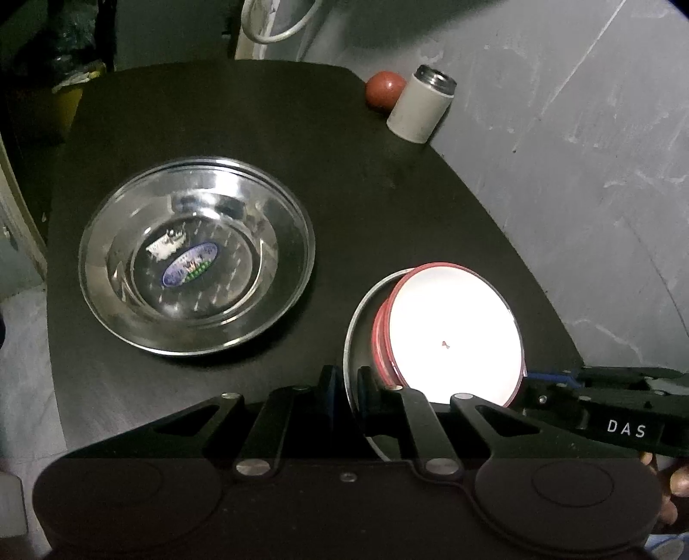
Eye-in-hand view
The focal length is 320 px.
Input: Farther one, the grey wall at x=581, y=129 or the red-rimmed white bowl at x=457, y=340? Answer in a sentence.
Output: In terms of distance to the camera, between the grey wall at x=581, y=129 and the red-rimmed white bowl at x=457, y=340 the larger belongs to the grey wall.
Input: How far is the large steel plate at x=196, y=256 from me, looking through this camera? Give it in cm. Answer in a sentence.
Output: The depth at the large steel plate at x=196, y=256 is 20.3 cm.
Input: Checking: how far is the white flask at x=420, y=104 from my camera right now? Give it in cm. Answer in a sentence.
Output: Measured from the camera, the white flask at x=420, y=104 is 36.3 cm away.
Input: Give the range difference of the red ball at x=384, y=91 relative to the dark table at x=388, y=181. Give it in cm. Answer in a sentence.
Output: The depth gap between the dark table at x=388, y=181 and the farther red ball at x=384, y=91 is 5.7 cm.
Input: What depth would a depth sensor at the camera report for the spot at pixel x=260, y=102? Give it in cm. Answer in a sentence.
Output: The camera sees the spot at pixel x=260, y=102 at a depth of 34.7 cm.
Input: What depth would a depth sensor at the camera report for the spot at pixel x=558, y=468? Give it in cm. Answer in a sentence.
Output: The depth of the spot at pixel x=558, y=468 is 4.9 cm.
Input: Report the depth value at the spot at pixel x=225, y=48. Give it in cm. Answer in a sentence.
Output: The spot at pixel x=225, y=48 lies at roughly 80.1 cm from the camera.
